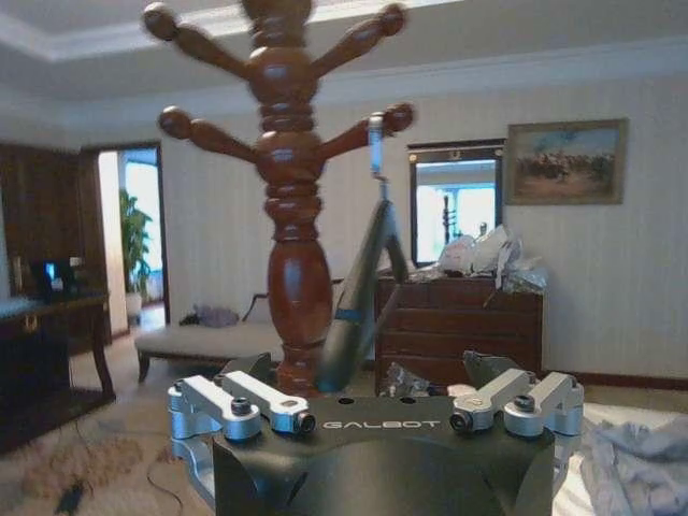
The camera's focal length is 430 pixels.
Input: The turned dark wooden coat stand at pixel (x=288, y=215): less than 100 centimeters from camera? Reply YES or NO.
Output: YES
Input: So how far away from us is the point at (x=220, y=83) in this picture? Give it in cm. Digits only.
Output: 367.5
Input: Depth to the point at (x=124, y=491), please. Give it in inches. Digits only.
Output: 79.9
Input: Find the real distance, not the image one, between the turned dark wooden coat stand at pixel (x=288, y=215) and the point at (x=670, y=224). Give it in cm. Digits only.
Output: 352.3
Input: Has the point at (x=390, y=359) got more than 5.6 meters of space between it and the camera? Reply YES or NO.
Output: NO
